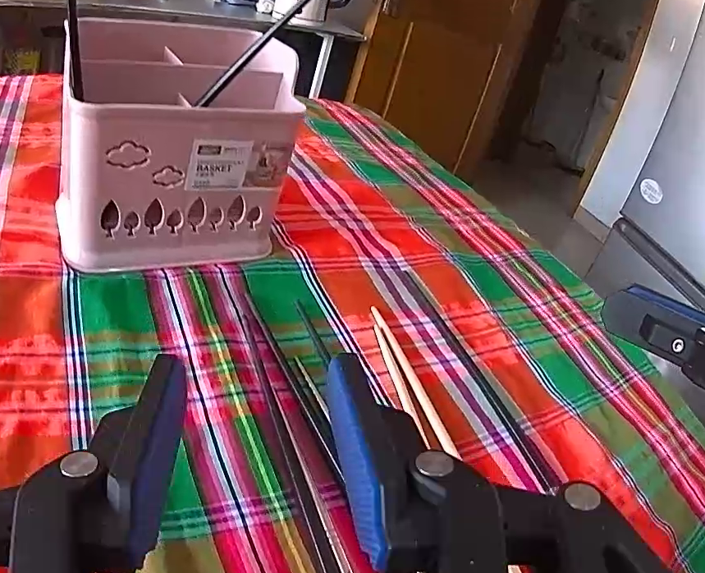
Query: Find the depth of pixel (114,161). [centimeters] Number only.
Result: 24.9
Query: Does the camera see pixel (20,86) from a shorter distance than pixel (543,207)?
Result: yep
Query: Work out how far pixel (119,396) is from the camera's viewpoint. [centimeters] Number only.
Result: 22.1
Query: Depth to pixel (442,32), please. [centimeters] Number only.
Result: 149.0
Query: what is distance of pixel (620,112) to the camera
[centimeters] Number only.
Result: 251.2
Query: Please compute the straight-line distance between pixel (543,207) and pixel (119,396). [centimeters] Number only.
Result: 296.6
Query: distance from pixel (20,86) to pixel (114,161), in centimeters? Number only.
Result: 35.9
